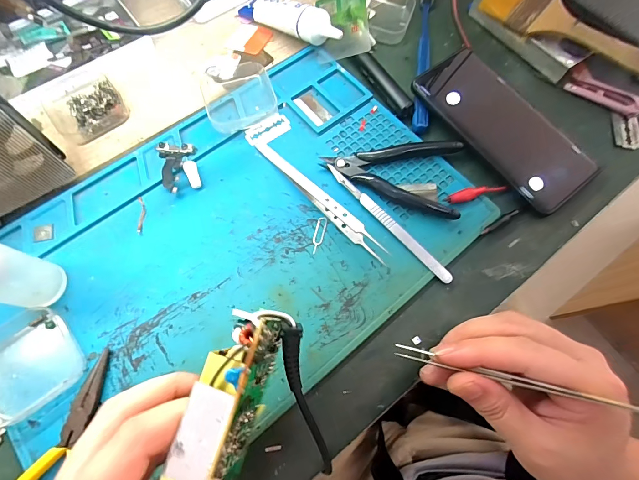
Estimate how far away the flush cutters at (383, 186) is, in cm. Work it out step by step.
Edges: (321, 158), (459, 216)
Physical size: about 12.8 cm
Size in the image = sqrt((459 - 321)^2 + (216 - 158)^2) = 150 px
Focal length: about 330 px
Distance from the camera = focal length * physical size / size in the image = 330 * 12.8 / 150 = 28.2 cm
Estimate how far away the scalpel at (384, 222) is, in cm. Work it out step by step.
Edges: (327, 164), (451, 282)
Physical size: about 14.0 cm
Size in the image = sqrt((451 - 327)^2 + (282 - 164)^2) = 171 px
Distance from the camera = focal length * physical size / size in the image = 330 * 14.0 / 171 = 27.0 cm
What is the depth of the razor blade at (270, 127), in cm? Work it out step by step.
Edges: (247, 141), (288, 120)
Physical size: about 4.3 cm
Size in the image = sqrt((288 - 247)^2 + (141 - 120)^2) = 46 px
Distance from the camera = focal length * physical size / size in the image = 330 * 4.3 / 46 = 30.8 cm
